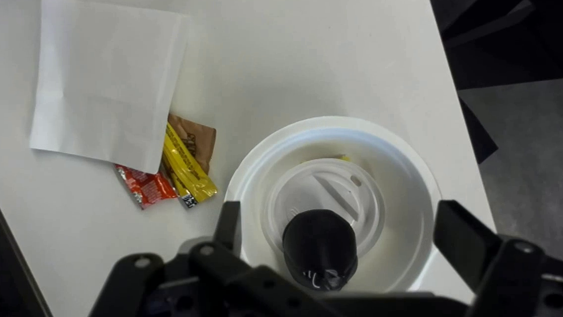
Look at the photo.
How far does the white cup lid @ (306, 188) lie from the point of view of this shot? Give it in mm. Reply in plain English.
Its depth is about 294 mm.

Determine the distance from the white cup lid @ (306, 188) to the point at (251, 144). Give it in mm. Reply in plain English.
Close to 57 mm.

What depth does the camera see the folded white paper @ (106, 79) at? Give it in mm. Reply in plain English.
It's 276 mm away.

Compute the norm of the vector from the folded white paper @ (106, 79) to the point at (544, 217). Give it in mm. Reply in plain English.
Around 1306 mm, point to point.

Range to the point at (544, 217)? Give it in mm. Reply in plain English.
Its depth is about 1142 mm.

